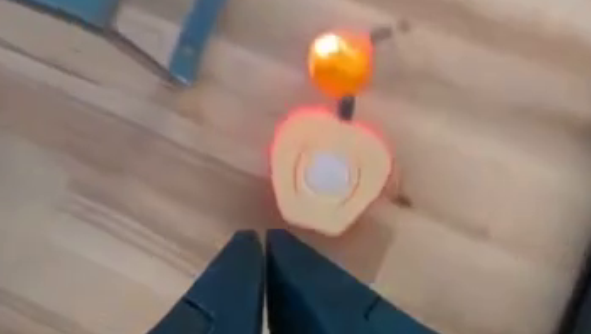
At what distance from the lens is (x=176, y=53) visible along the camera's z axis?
0.285 m

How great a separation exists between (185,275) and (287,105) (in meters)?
0.103

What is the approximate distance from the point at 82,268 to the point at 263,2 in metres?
0.172

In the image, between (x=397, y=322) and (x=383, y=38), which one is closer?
(x=397, y=322)

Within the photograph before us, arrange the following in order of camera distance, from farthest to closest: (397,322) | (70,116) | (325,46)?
(70,116)
(325,46)
(397,322)

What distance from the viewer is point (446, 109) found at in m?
0.286

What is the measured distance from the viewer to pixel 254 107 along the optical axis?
0.285 metres

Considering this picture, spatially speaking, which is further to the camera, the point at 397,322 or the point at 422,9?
the point at 422,9

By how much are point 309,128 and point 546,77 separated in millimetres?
124

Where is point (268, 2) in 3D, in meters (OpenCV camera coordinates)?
(-0.015, -0.087, 0.287)

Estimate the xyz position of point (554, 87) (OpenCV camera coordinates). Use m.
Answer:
(0.125, -0.039, 0.287)

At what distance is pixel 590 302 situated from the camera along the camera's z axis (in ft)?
0.897

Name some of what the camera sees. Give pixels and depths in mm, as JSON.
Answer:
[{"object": "halved strawberry", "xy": [331, 175], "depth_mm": 257}]

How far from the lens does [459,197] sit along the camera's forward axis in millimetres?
285

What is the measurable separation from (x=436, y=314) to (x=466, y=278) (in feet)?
0.076

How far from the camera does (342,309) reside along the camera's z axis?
73mm

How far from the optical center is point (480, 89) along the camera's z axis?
287mm

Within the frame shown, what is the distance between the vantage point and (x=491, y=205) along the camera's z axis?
0.286 metres
